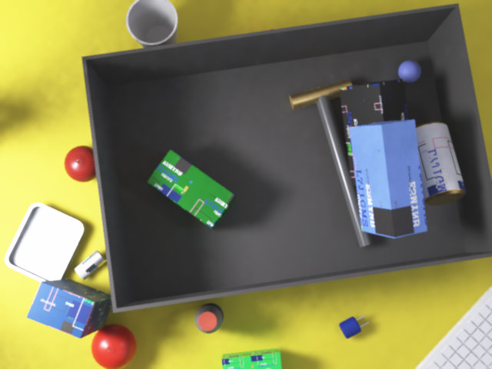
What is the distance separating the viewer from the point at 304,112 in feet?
4.043

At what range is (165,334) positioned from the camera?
1.192m

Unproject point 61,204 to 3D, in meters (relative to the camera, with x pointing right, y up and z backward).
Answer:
(-0.329, -0.036, -1.217)

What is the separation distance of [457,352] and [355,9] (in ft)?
2.086

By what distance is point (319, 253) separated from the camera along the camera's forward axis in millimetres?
1204

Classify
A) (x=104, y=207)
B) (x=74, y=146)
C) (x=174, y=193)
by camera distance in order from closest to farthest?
(x=104, y=207) → (x=174, y=193) → (x=74, y=146)

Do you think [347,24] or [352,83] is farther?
[352,83]

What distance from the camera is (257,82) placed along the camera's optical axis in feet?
4.063

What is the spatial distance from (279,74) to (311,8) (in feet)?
0.456

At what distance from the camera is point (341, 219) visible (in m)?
1.211

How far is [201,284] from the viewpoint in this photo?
3.931ft

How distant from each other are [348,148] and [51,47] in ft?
1.864

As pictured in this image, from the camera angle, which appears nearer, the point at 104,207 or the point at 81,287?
the point at 104,207

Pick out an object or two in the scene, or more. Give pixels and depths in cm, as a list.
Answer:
- box (70,307): 103.6 cm
- bottle (209,318): 109.1 cm

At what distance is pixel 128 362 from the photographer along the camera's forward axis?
114.4 centimetres

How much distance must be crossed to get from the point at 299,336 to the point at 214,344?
0.148 m

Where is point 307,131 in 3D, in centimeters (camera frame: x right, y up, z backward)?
(11.1, 9.5, -122.8)

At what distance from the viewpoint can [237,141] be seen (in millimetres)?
1226
